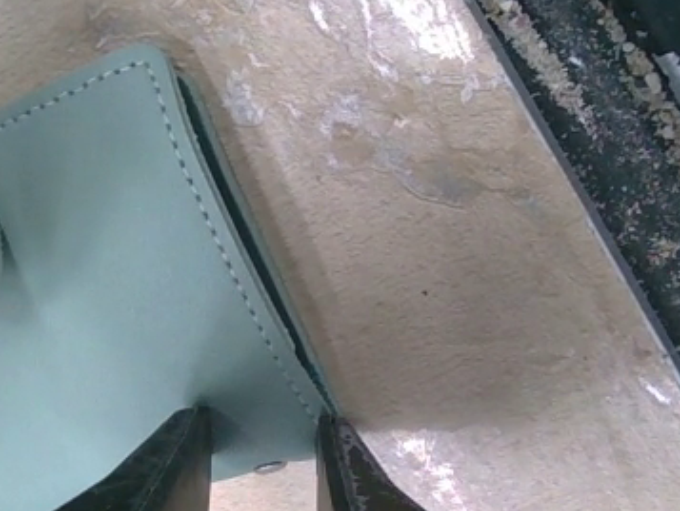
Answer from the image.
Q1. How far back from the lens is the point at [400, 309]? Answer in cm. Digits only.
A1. 14.4

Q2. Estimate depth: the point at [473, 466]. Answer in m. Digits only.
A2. 0.151

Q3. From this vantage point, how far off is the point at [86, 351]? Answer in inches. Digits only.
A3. 5.7

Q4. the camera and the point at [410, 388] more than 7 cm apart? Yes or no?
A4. Yes.

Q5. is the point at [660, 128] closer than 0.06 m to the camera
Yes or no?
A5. No.

